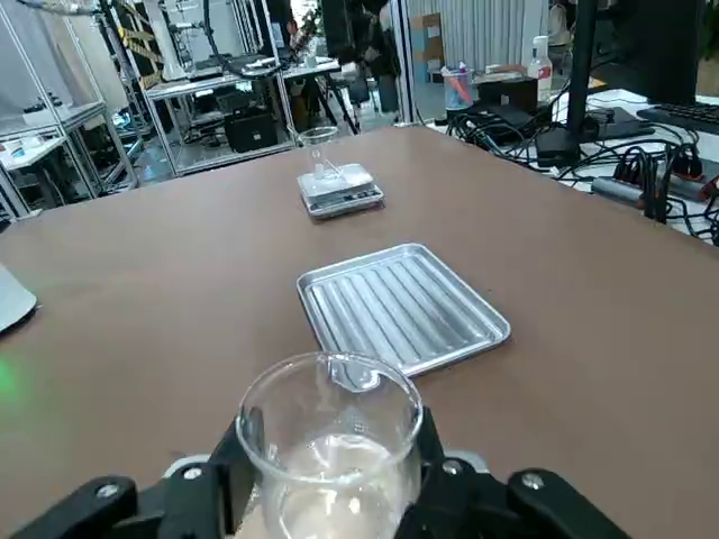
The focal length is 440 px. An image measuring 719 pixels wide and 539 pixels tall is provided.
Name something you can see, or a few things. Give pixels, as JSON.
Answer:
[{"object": "beaker", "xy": [329, 431]}]

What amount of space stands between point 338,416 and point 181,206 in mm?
997

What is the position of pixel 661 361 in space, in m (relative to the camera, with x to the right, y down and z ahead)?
(0.287, 0.086, 0.413)

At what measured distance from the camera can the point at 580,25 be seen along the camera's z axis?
0.976 metres

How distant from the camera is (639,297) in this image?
49.8 centimetres

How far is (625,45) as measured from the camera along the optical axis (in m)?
0.944

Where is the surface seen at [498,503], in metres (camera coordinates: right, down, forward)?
(0.032, 0.054, 0.100)

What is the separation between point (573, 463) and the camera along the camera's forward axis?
0.339 meters

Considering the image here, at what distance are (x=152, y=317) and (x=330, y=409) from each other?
1.763 feet

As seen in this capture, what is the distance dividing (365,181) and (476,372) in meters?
0.535

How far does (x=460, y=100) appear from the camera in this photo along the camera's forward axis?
128.9 centimetres

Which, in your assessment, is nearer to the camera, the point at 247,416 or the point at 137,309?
the point at 247,416

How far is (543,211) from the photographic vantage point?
721mm

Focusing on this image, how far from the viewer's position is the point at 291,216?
87.6 centimetres

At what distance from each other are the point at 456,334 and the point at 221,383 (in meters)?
0.266

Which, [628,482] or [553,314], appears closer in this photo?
[628,482]

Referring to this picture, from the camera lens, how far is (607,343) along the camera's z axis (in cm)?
44.3

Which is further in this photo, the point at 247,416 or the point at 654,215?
the point at 654,215
